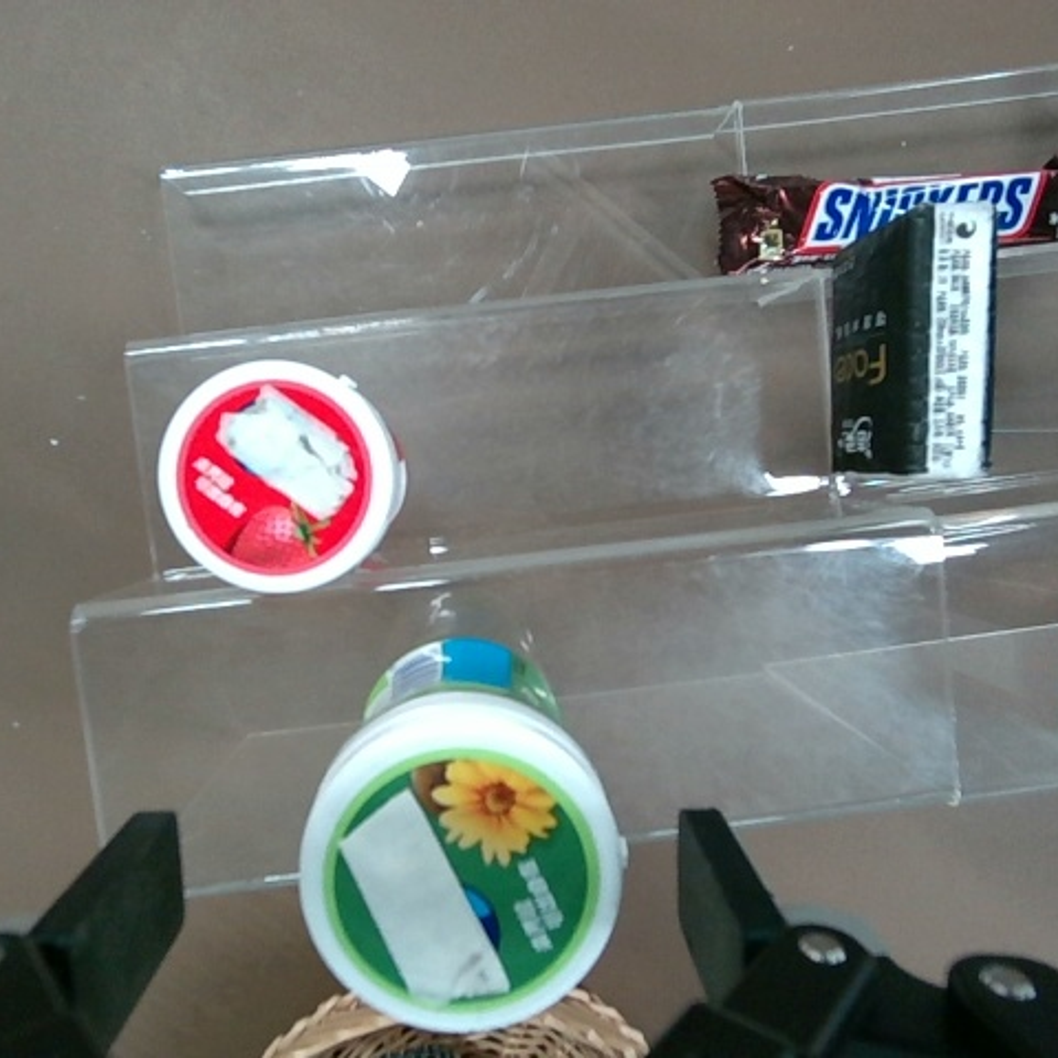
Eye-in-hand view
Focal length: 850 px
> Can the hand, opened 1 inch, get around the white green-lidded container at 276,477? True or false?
False.
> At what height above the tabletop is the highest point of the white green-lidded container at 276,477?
Around 6.8 inches.
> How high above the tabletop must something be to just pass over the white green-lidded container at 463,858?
Around 9.2 inches.
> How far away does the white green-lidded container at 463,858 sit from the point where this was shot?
Around 5.5 inches.
